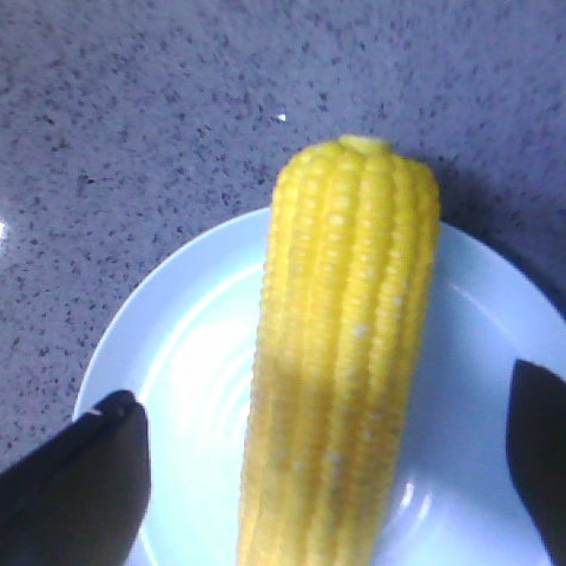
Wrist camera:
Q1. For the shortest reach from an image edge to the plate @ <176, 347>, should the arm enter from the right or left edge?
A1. left

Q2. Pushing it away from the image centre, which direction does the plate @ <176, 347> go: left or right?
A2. left

